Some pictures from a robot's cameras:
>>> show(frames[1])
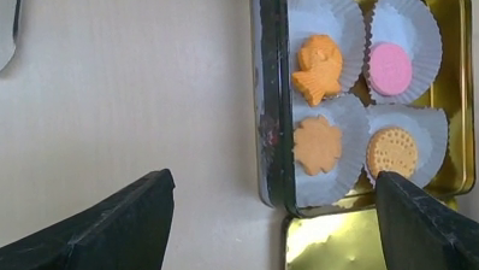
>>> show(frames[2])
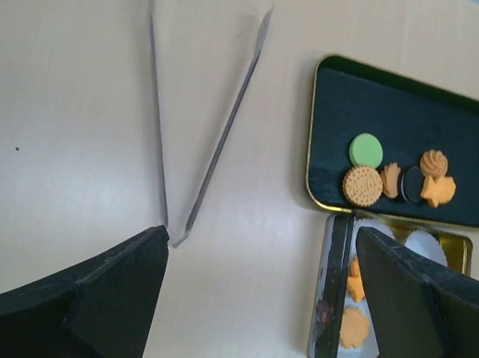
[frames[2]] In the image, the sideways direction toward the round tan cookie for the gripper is right.
